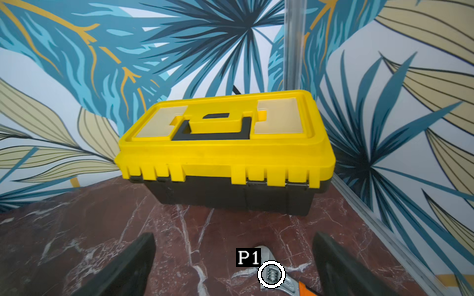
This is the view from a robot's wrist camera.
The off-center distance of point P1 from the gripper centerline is six centimetres right.
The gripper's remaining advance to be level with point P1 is nine centimetres.
